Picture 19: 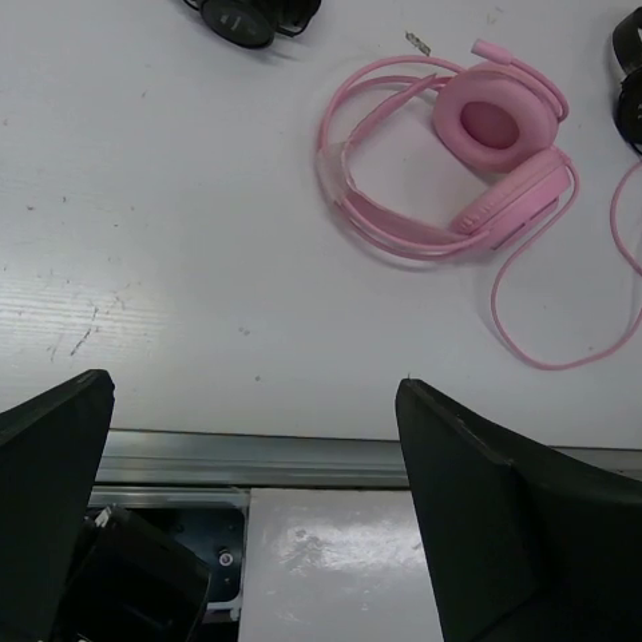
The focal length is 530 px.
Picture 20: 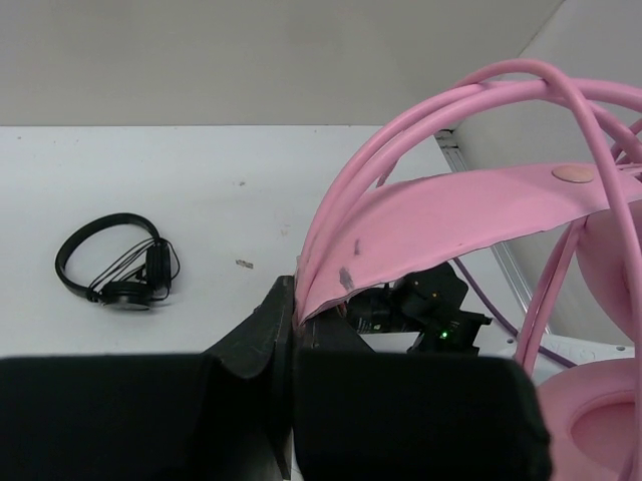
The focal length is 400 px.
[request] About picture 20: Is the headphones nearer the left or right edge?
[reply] left
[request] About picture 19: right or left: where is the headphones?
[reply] right
